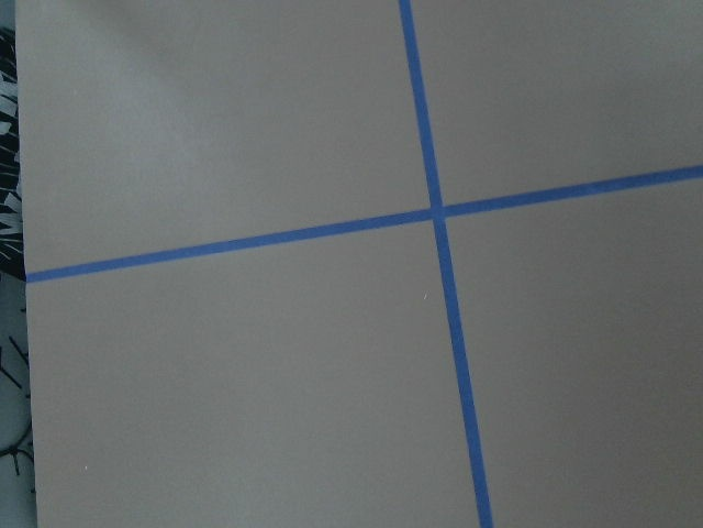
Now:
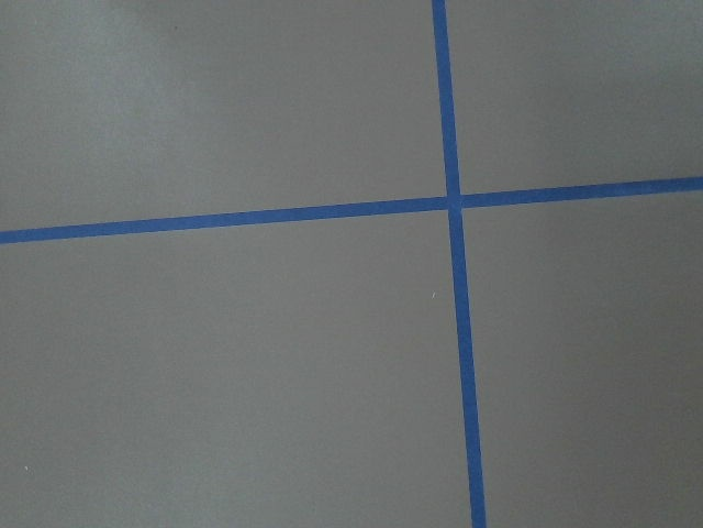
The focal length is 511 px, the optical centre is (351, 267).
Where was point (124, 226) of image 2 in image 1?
[156, 256]
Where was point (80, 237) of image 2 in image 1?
[120, 269]
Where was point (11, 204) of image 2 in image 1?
[62, 245]
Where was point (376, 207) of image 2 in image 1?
[369, 223]
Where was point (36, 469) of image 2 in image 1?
[93, 472]
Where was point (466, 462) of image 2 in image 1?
[465, 447]
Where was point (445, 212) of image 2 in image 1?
[430, 223]
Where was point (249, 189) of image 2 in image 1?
[259, 216]
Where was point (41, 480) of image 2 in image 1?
[97, 481]
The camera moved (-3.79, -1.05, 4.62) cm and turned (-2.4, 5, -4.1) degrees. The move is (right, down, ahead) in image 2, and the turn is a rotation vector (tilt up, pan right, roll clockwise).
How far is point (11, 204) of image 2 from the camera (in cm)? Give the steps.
In image 1: (62, 245)
Lens distortion: small
With the camera's turn undone = (62, 245) rotated by (2.4, -5, 4.1) degrees = (2, 198)
Shift in x = 2 - 11 = -9 px, too small to triangulate
Estimated depth ~ 41.0 cm
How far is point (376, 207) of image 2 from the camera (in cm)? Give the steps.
In image 1: (369, 223)
Lens distortion: small
With the camera's turn undone = (369, 223) rotated by (2.4, -5, 4.1) degrees = (328, 201)
Shift in x = 328 - 376 = -48 px
Pixels from centre = 328 - 351 = -23 px
Depth = (focal length * move right - pixels from centre * move ahead) / shift = (511 * (-3.79) - (-23) * 4.62) / (-48) = (-1936.69 - (-106.26)) / (-48) = -1830.43 / (-48) = 38.1 cm
